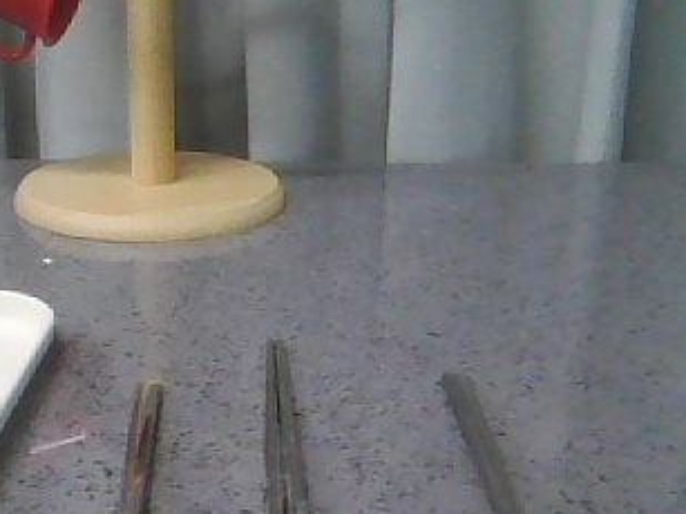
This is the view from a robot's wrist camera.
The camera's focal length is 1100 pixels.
the chopsticks at [282, 436] or the grey counter at [635, 331] in front ... the chopsticks
lens-to-surface at [443, 65] distance ... 68.8 cm
camera-nearest of the surface at [191, 331] and the surface at [646, 48] ... the surface at [191, 331]
